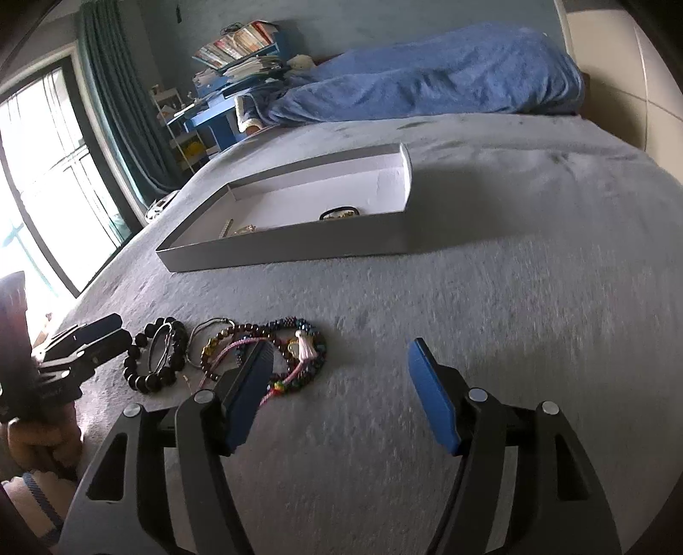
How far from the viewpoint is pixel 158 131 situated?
1.494 m

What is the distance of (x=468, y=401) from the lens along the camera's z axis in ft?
0.224

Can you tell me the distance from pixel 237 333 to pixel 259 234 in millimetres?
84

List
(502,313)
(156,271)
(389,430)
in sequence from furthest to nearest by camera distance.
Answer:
1. (156,271)
2. (502,313)
3. (389,430)

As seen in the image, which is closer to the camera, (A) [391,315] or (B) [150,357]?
(A) [391,315]

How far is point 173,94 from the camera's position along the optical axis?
1.496 metres

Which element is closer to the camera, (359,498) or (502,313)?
(359,498)

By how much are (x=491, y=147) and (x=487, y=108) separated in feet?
1.547

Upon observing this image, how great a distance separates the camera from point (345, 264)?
209 millimetres

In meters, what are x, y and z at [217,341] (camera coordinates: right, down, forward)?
(-0.087, 0.045, 0.173)

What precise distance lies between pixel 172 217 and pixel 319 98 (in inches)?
29.22

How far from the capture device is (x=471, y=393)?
0.072 meters

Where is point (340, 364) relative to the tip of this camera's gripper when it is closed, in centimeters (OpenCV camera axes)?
(0.0, 1.1, 1.4)

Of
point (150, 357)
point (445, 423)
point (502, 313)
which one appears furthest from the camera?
point (150, 357)

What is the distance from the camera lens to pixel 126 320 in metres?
0.245

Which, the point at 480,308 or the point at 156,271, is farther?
the point at 156,271

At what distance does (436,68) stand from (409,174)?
85.0cm

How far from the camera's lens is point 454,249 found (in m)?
0.187

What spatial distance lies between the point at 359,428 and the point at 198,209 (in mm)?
363

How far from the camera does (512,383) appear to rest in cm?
10.3

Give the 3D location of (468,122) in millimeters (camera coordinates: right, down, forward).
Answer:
(316, -382, 497)

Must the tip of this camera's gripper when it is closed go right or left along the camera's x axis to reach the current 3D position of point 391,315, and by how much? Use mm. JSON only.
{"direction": "right", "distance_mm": 32}

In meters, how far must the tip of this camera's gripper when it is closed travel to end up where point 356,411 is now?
0.031

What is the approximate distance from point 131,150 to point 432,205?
212.9 cm

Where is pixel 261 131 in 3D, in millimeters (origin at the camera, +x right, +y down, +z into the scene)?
(-303, -589, 891)

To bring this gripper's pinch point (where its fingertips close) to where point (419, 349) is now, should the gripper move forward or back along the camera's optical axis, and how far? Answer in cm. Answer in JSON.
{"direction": "back", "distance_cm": 2.0}

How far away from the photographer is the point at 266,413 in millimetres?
128
